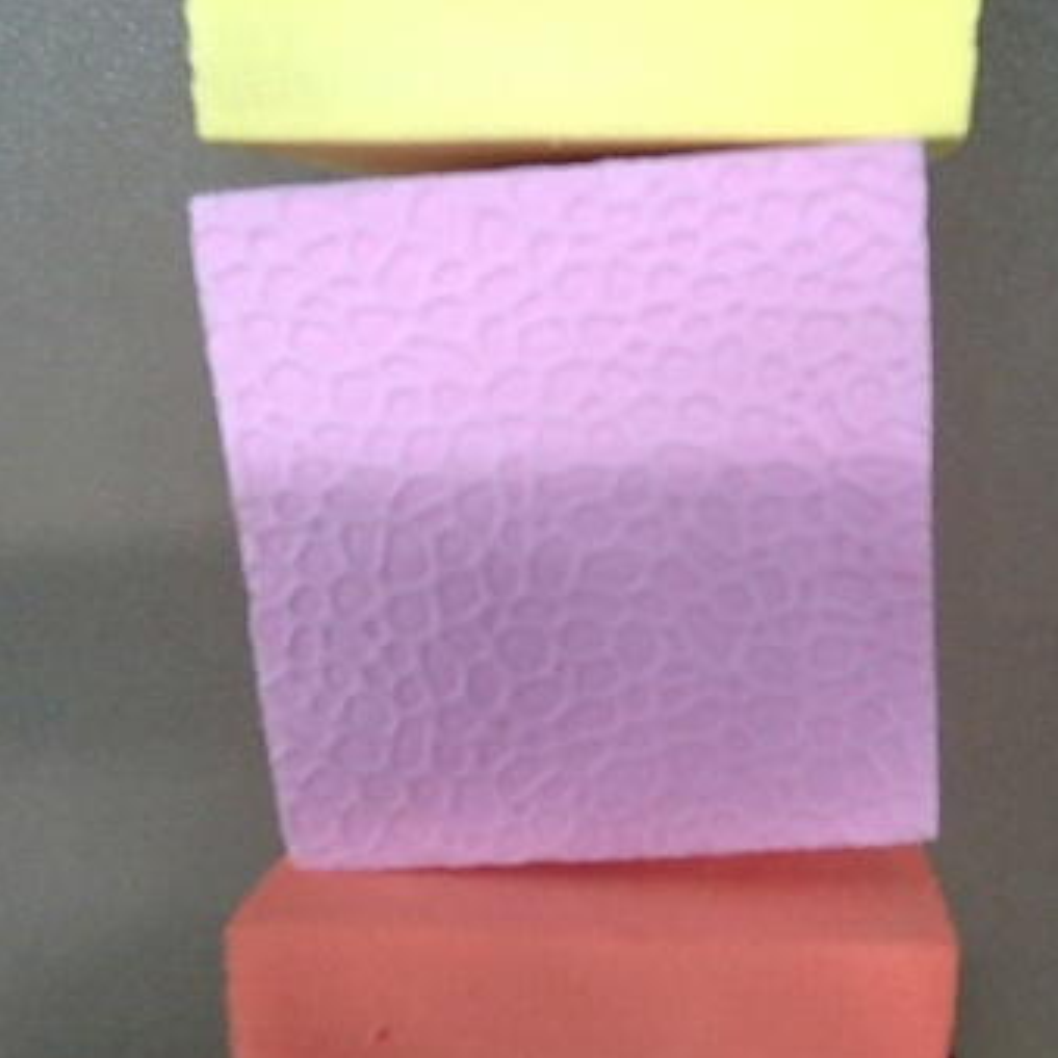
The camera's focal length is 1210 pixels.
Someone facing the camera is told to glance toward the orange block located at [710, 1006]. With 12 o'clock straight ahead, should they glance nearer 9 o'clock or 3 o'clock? 9 o'clock
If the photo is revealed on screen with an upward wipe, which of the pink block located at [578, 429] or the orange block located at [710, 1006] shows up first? The orange block
